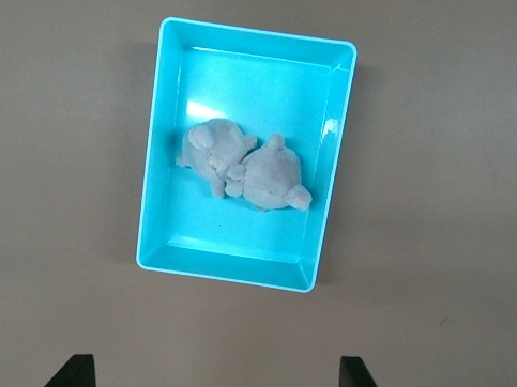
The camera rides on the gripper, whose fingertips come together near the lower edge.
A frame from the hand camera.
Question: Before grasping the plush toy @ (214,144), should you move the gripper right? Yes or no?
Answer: No

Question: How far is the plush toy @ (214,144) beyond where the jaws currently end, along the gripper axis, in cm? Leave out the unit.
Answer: 40.0

